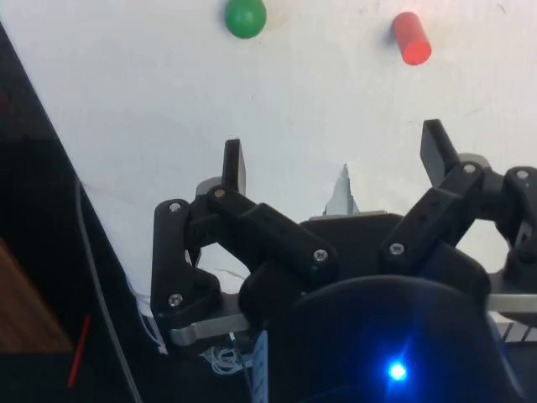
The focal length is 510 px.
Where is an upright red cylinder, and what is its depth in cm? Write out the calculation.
Position in the image: (412, 38)
Opposite edges: (397, 44), (424, 32)
Apparent size = sqrt((424 - 397)^2 + (44 - 32)^2) = 30 px
True size ≈ 2.8 cm
Depth = focal length * true size / apparent size = 510 * 2.8 / 30 = 47.6 cm
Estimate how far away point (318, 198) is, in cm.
74.3
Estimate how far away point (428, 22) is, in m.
0.549
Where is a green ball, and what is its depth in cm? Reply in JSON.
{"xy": [245, 16], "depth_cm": 50.5}
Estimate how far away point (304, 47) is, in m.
0.570
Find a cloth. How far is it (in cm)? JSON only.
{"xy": [341, 191], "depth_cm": 72.7}
